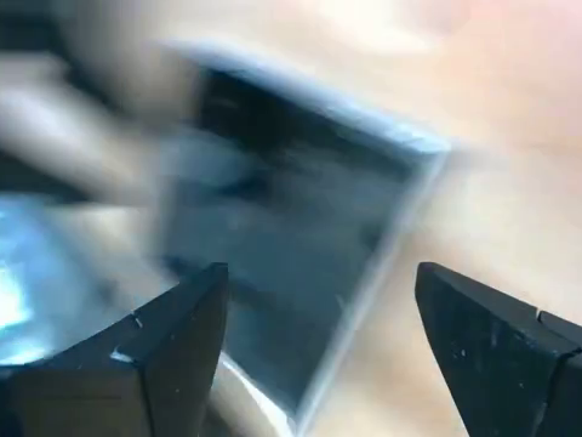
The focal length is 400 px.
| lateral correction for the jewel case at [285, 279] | left |
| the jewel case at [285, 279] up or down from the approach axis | down |
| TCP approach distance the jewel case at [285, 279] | 63 mm |
